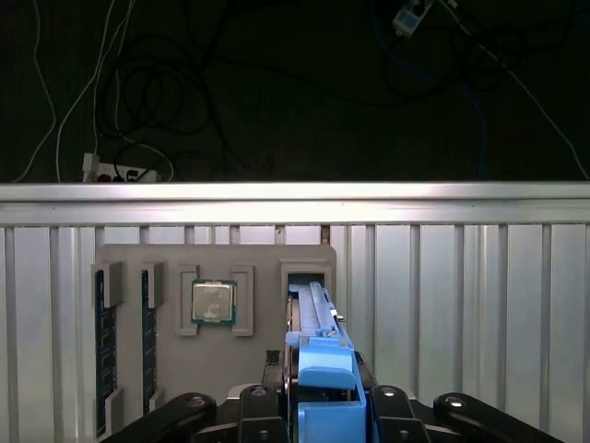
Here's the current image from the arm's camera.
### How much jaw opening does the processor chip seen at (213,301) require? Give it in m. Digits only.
0.035

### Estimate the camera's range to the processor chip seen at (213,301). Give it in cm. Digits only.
30.1

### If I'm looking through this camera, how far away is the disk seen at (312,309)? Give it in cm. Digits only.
19.6

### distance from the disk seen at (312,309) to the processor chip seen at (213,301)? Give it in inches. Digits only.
5.2

